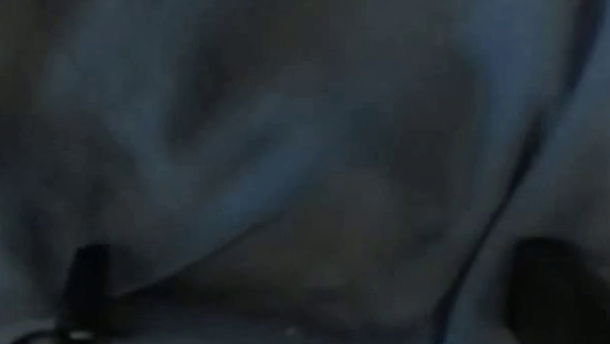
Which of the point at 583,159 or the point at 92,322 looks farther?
the point at 583,159

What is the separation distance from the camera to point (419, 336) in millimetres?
176

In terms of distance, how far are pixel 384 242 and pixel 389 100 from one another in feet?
0.103

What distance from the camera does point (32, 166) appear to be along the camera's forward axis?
0.158m

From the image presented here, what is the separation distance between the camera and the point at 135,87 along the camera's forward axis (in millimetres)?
156

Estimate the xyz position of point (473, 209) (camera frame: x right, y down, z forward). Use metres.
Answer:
(0.036, 0.008, 0.171)

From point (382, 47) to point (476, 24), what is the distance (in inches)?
0.77

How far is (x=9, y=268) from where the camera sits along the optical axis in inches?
6.23

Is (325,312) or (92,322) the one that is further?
(325,312)

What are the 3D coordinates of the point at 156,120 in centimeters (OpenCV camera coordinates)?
(-3.2, -1.1, 15.7)

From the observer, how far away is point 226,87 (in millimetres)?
160

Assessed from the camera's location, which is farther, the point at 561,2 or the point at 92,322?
the point at 561,2

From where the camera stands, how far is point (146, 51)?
155 millimetres

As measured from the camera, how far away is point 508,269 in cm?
17.3

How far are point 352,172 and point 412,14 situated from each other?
0.036 metres

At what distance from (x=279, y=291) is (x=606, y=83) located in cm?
8.1

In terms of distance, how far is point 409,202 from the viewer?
0.558 ft

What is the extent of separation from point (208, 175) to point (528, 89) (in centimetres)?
6.9

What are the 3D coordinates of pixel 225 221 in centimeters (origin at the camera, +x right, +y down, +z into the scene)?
(-1.8, 1.1, 16.3)

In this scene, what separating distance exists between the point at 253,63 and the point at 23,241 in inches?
2.53

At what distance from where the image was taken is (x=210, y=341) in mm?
169
